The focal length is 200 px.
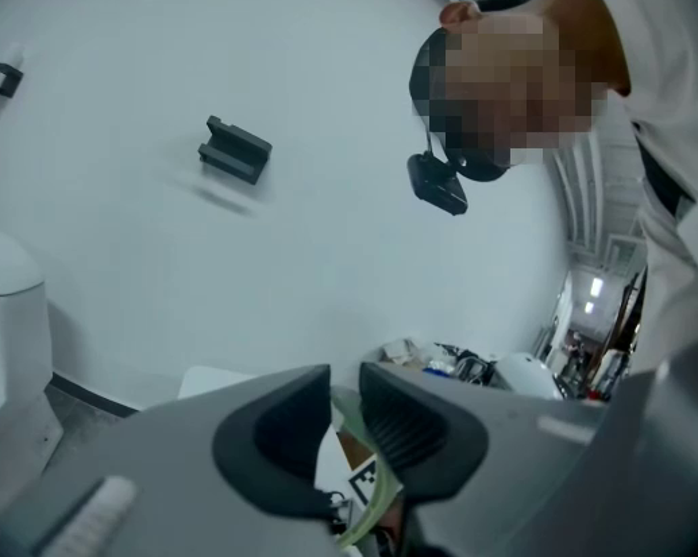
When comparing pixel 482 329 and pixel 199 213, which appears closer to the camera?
pixel 199 213

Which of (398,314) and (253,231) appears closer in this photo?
(253,231)

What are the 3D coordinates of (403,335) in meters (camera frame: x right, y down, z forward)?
(0.248, 0.261, 0.909)

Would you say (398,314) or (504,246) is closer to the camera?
(398,314)

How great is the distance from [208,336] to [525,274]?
2.09 metres

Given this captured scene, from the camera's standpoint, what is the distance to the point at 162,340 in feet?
1.62

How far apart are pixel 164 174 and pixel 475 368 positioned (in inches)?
46.71

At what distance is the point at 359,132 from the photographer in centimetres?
57.8

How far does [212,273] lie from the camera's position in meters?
0.52

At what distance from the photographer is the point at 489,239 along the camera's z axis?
3.332 feet

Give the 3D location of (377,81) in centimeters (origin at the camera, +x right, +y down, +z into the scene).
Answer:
(10.9, -70.0, 54.2)

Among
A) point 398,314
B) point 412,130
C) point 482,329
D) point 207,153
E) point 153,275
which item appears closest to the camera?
point 207,153

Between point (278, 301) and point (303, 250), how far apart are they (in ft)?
0.60

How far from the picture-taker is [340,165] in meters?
0.59

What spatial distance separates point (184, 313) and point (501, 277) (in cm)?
165.9

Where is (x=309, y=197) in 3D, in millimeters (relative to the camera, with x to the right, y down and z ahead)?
(-117, -245, 579)

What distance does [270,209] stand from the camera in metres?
0.54

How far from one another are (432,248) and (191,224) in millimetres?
882

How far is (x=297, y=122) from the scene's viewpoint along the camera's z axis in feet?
1.62

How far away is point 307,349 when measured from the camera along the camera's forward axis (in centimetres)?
72.3

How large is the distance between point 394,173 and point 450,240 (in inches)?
16.42

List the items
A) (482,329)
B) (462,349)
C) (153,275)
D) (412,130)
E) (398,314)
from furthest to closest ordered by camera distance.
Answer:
(482,329) > (462,349) > (398,314) > (412,130) > (153,275)

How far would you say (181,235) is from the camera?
1.497 feet
